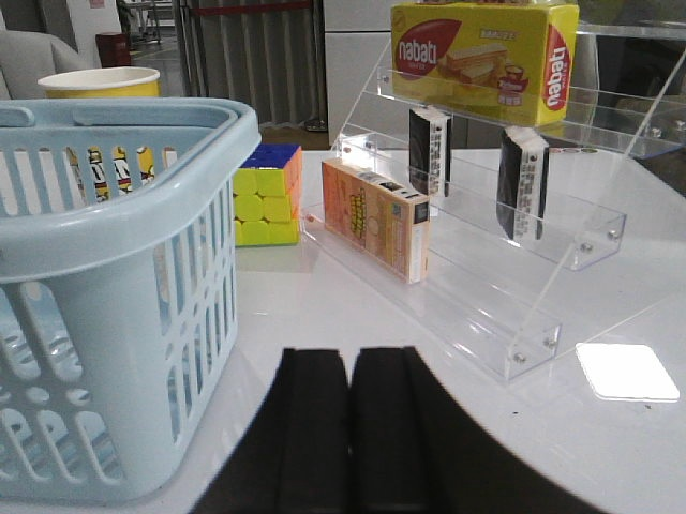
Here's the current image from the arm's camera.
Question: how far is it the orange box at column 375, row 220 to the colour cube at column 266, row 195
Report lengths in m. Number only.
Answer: 0.122

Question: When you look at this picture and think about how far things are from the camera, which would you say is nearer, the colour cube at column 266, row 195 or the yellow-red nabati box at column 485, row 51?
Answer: yellow-red nabati box

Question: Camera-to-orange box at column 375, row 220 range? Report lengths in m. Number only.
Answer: 0.504

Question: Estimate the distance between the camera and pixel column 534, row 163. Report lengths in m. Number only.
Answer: 0.375

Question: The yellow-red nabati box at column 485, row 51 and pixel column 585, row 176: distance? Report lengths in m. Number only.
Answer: 0.386

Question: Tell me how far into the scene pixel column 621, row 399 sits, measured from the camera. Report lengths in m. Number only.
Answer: 0.356

